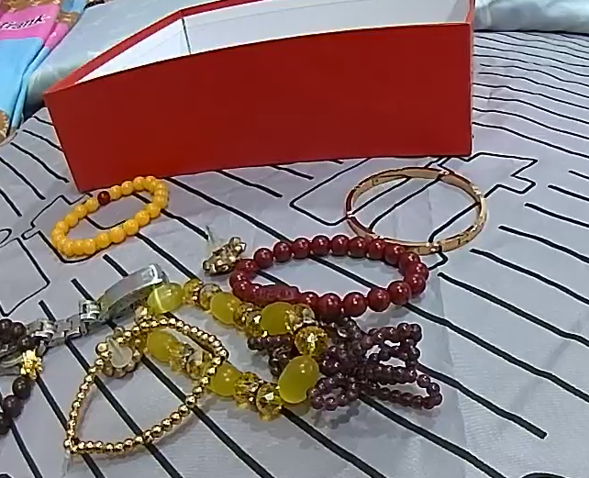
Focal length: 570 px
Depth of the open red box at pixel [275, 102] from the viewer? Roughly 10.6 inches.
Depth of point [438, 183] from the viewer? Roughly 9.7 inches.
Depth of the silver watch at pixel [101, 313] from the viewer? Roughly 8.5 inches.
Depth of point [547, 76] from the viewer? Roughly 13.4 inches.
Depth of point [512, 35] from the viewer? Roughly 16.9 inches.
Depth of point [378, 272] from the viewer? Roughly 8.1 inches.
